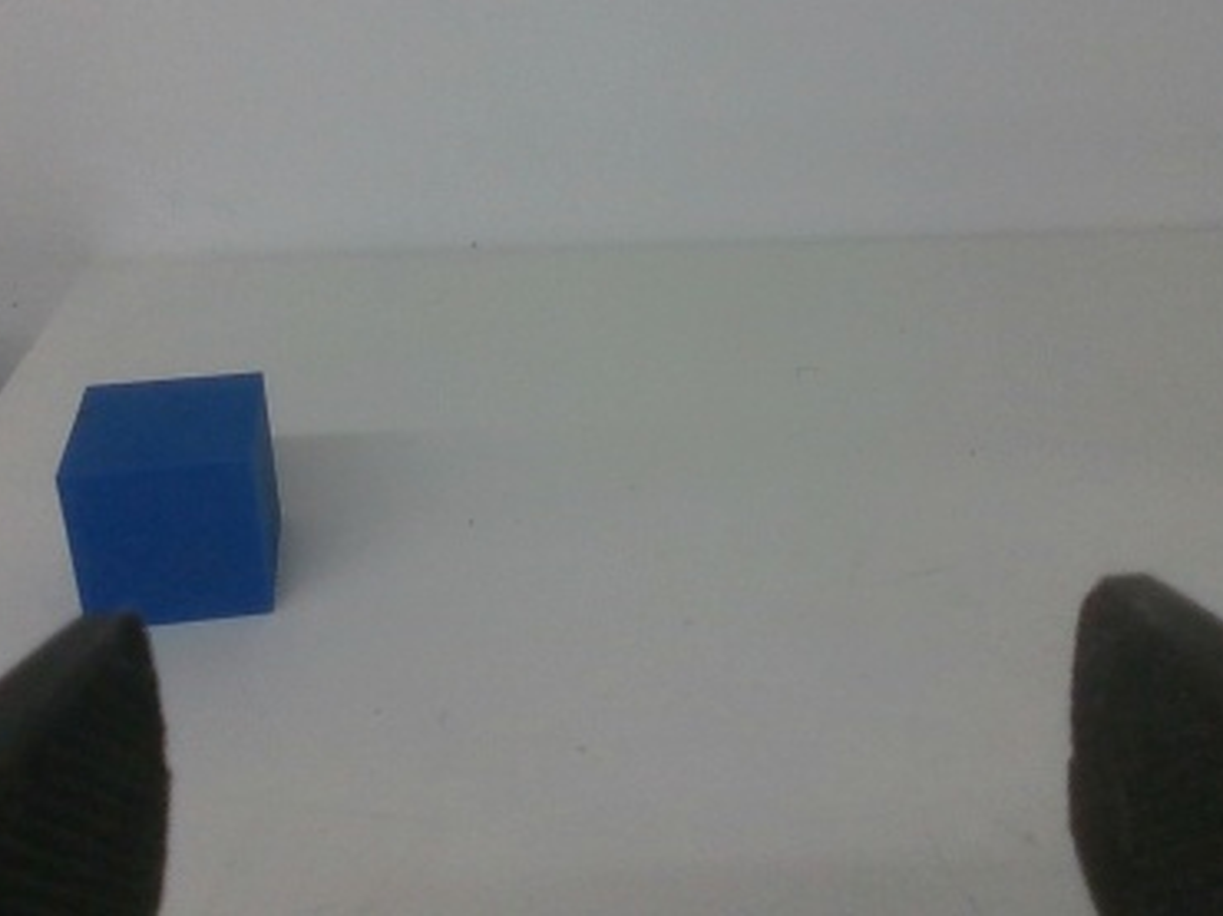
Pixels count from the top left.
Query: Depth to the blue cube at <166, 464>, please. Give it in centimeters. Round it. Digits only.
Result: 40
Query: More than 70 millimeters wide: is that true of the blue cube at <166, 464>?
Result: no
